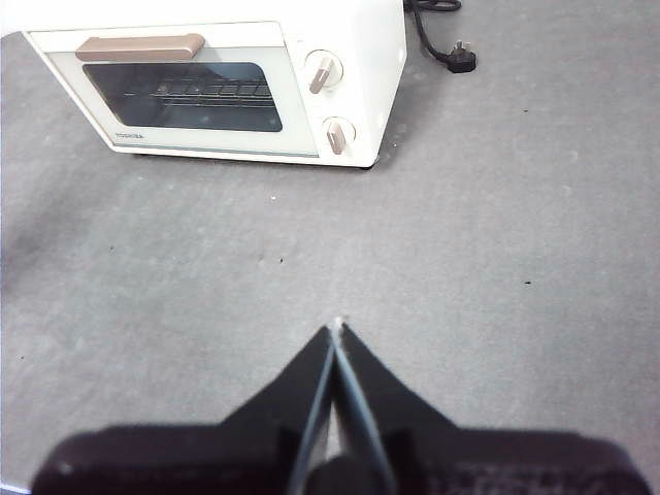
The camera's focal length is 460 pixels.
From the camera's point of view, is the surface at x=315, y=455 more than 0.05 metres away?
yes

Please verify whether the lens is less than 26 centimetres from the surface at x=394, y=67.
no

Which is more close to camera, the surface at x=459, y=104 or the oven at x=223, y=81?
Should be the oven at x=223, y=81.

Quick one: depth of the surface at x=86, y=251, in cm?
The camera is 56.2 centimetres from the surface at x=86, y=251.

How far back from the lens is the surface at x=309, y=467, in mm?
89 millimetres.

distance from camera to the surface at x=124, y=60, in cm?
It's 45.2 centimetres away.

